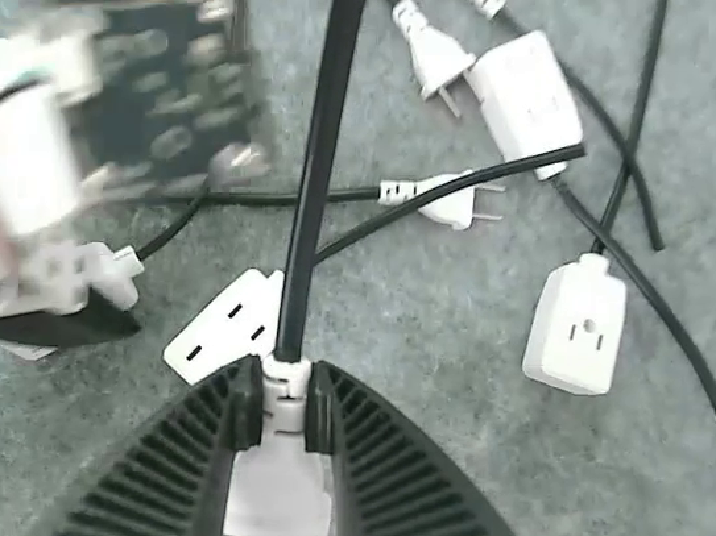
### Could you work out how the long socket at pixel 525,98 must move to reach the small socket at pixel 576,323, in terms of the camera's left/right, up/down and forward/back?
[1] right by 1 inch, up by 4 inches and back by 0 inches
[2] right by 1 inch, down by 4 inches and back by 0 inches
[2] right by 1 inch, down by 4 inches and back by 0 inches

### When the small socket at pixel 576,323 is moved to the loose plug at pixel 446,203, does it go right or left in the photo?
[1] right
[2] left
[2] left

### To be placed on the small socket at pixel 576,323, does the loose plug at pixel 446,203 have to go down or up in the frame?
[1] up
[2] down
[2] down

